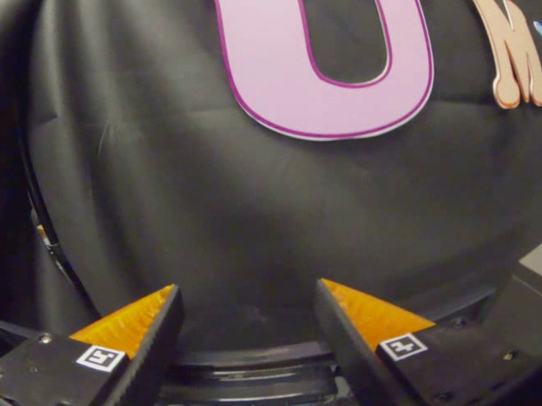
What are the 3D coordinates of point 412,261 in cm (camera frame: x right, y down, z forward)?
(22.6, 11.0, 37.9)

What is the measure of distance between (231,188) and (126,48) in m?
0.24

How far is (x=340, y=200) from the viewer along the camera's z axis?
334 millimetres

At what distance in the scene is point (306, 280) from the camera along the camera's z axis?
14.60 inches

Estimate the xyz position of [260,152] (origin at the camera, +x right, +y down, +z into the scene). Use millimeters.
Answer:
(-11, -67, 304)

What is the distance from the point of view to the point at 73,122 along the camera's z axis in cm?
23.5

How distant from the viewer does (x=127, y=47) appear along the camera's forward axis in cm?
23.5

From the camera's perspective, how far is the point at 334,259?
1.190ft

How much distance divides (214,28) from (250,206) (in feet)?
0.82

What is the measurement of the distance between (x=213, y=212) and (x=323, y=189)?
0.14 m

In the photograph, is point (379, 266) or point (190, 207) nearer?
point (190, 207)

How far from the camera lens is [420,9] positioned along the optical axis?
0.22 meters

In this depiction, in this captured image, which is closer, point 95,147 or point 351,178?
point 95,147

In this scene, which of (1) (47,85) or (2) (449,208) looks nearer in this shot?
(1) (47,85)

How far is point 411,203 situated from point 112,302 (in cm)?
44.2

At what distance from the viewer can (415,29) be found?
239mm

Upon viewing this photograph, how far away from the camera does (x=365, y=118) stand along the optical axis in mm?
296
